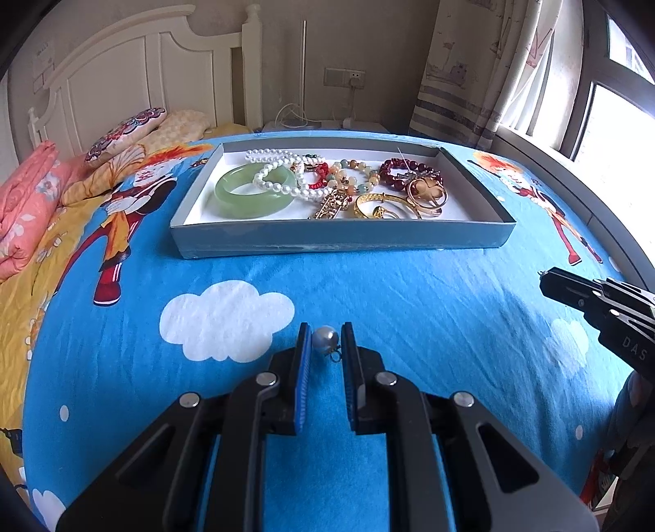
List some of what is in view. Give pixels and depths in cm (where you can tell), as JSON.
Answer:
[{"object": "window", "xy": [614, 107]}, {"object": "shallow grey box", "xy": [328, 244], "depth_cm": 17.7}, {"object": "dark red bead bracelet", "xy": [409, 172]}, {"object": "green bangle", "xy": [256, 191]}, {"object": "pearl pendant", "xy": [326, 339], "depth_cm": 12.3}, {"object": "blue cartoon bedsheet", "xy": [409, 295], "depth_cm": 16.5}]

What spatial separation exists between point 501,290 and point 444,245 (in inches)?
2.48

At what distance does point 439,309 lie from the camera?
15.8 cm

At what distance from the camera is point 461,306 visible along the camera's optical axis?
0.160m

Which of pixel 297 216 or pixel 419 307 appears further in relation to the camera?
pixel 297 216

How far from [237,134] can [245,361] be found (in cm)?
92.6

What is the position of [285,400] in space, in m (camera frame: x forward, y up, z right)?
(0.071, -0.041, -0.013)

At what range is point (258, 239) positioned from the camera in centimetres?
16.6

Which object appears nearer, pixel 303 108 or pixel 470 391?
pixel 470 391

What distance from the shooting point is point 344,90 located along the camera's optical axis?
88.6 centimetres

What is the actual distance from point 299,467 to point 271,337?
74mm

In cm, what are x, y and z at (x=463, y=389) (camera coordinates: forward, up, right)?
(12.0, -7.0, 7.9)

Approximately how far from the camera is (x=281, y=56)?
743 mm

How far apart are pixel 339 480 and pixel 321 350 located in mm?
70

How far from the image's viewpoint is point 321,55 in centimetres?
75.8

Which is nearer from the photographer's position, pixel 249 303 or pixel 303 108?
pixel 249 303

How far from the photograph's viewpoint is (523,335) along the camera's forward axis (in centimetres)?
14.2

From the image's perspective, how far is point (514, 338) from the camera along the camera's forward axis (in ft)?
0.464
